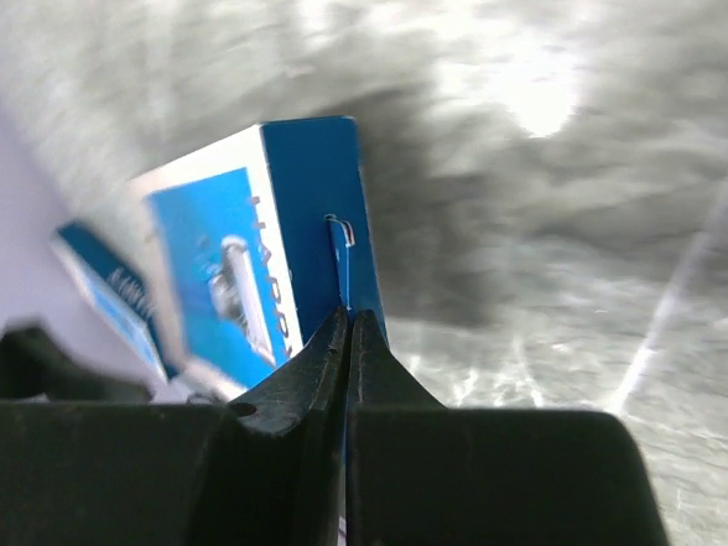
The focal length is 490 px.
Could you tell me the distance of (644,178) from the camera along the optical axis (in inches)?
4.56

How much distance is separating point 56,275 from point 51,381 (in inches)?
14.75

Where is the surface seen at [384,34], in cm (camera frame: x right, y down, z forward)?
(0.6, -7.1, 14.2)

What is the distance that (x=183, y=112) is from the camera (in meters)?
0.253

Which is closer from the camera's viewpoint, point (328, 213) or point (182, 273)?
point (328, 213)

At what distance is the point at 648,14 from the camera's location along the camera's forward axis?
0.097 metres

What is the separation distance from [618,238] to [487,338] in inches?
2.86

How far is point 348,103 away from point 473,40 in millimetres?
56

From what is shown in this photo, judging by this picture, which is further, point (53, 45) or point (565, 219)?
point (53, 45)

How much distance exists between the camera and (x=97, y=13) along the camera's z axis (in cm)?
25.7

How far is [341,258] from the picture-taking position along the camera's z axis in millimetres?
150

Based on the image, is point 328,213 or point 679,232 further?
point 328,213

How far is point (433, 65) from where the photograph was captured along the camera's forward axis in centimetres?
13.7

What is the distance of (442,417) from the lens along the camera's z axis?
3.4 cm

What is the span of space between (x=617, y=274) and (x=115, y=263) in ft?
1.707

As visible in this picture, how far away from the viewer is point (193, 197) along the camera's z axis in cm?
19.9

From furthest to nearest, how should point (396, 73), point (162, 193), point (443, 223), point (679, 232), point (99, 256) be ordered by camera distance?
point (99, 256) → point (162, 193) → point (443, 223) → point (396, 73) → point (679, 232)

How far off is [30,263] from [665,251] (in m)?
0.658

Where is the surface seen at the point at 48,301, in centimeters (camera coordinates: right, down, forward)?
(-38.7, 3.5, 59.7)

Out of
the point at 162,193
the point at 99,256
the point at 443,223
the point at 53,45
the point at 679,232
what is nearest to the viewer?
the point at 679,232

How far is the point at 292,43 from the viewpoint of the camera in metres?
0.170

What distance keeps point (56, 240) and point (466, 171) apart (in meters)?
0.571

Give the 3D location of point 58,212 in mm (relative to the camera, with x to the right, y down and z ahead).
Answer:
(-370, -74, 586)
